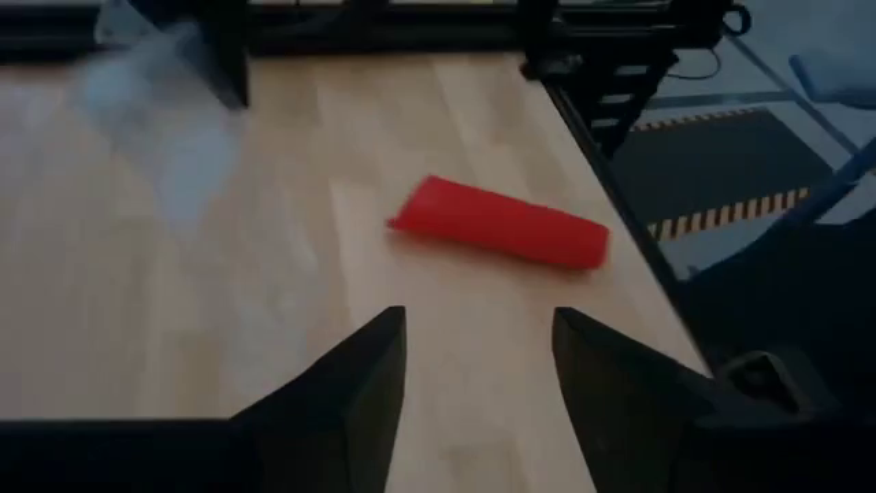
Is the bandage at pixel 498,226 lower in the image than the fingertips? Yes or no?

No.

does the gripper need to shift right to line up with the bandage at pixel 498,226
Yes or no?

yes

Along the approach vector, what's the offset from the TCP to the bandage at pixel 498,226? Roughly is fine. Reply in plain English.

The bandage at pixel 498,226 lies ahead of the gripper tips, along the gripper axis, by 22cm.

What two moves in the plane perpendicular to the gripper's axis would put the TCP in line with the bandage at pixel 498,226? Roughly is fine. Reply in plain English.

The alignment correction needed for the bandage at pixel 498,226 in the gripper frame is 3cm to the right and 4cm down.

